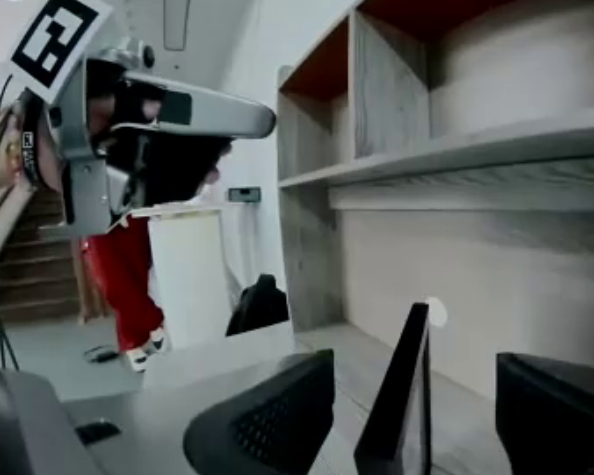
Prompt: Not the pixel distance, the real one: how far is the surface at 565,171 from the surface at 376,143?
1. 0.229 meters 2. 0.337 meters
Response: 1

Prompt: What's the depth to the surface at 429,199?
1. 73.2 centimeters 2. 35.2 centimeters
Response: 2

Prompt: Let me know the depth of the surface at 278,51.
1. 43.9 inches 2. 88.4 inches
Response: 1

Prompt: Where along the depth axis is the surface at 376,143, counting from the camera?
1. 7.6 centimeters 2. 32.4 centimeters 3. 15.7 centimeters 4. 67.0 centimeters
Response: 2

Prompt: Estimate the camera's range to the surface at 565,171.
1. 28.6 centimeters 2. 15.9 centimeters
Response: 2

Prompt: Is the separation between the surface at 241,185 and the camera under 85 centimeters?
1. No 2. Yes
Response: 1

